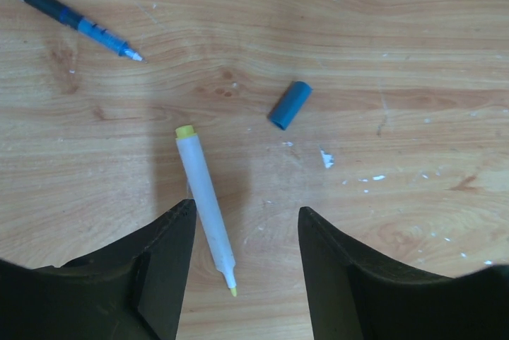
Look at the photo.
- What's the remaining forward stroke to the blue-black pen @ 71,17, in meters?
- 0.082 m
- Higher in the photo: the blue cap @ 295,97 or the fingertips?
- the blue cap @ 295,97
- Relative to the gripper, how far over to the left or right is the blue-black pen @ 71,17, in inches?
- left 3.7 in
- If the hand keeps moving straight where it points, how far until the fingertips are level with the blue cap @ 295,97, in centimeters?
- 7.4 cm
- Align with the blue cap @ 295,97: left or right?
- right
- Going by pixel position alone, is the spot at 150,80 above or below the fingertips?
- above
